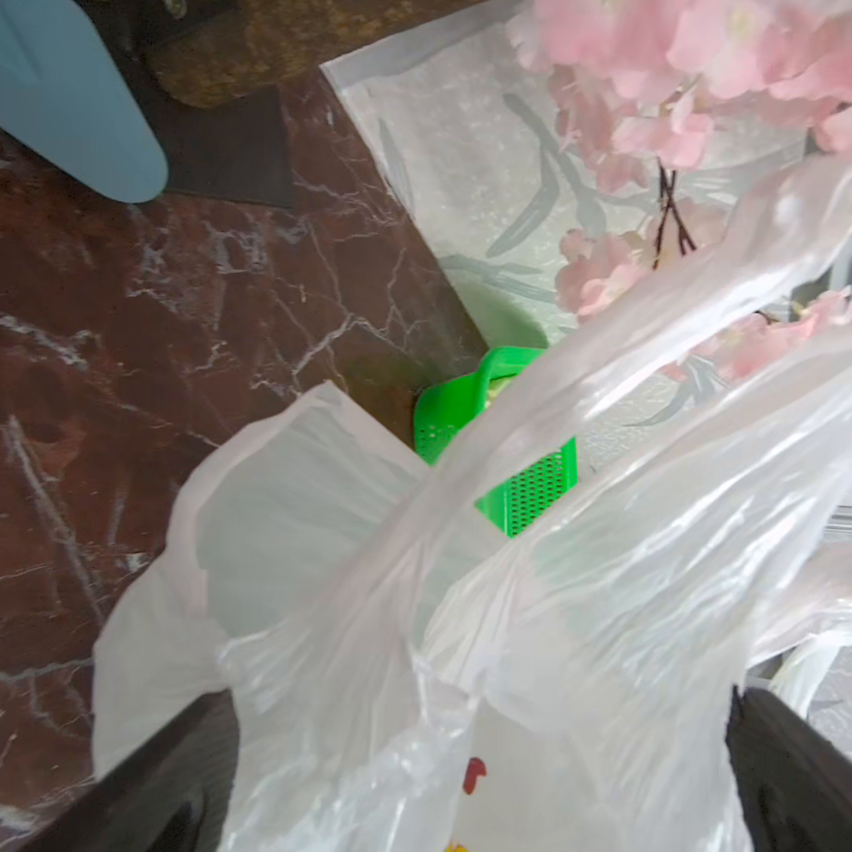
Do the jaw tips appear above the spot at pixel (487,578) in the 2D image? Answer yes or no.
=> No
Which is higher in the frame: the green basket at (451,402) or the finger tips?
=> The green basket at (451,402)
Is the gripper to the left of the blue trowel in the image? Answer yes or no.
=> No
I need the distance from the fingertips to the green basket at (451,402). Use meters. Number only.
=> 0.392
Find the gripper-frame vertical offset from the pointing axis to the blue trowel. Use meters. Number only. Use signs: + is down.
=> -0.122
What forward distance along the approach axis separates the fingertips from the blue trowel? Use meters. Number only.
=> 0.216
